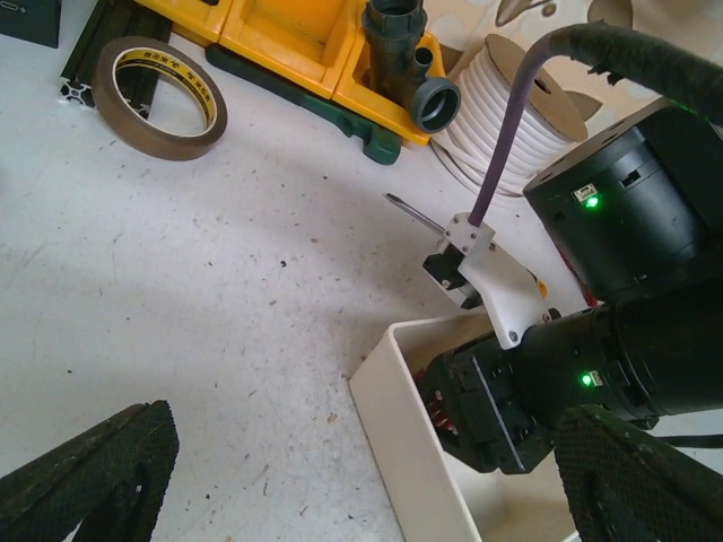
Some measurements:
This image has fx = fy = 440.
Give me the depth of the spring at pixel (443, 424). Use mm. about 261 mm
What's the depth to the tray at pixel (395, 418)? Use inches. about 10 in
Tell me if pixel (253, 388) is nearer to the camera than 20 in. yes
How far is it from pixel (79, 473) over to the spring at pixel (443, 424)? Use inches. about 9 in
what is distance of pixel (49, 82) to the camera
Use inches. about 13 in
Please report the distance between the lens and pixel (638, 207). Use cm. about 18 cm
